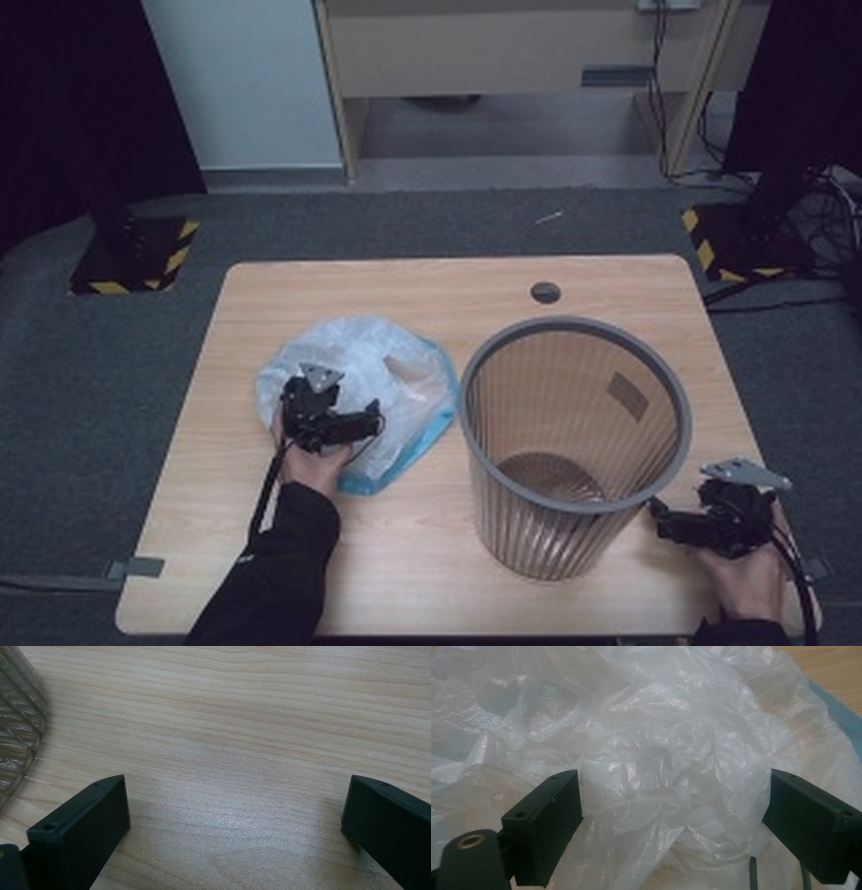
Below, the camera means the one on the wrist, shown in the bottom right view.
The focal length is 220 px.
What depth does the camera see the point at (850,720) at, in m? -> 0.186 m
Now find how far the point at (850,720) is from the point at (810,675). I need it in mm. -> 64 mm
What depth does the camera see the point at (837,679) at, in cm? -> 21.9 cm
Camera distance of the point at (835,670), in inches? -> 8.9 in
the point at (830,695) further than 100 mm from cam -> yes
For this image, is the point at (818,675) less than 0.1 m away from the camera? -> no
